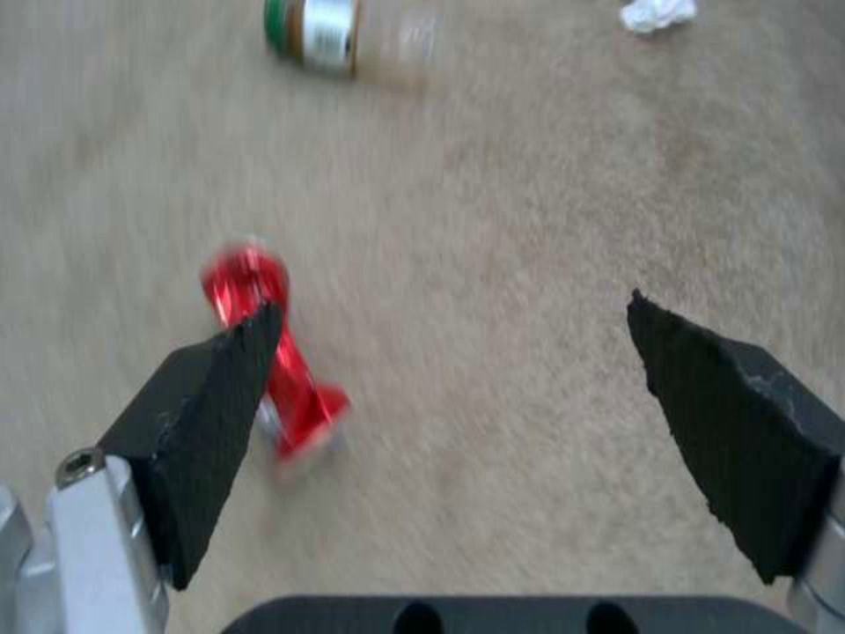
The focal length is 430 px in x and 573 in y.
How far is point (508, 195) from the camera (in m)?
0.410
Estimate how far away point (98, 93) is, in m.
0.388
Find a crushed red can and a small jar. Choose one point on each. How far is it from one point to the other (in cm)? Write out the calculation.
Crushed red can: at (286, 379), depth: about 25.2 cm
Small jar: at (352, 35), depth: about 41.0 cm
Offset in the image plane: about 23.1 cm
Depth offset = 41.0 - 25.2 = 15.8 cm
Distance = sqrt(offset in the image plane^2 + depth offset^2) = sqrt(23.1^2 + 15.8^2) = 28.0 cm
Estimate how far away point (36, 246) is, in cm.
31.7
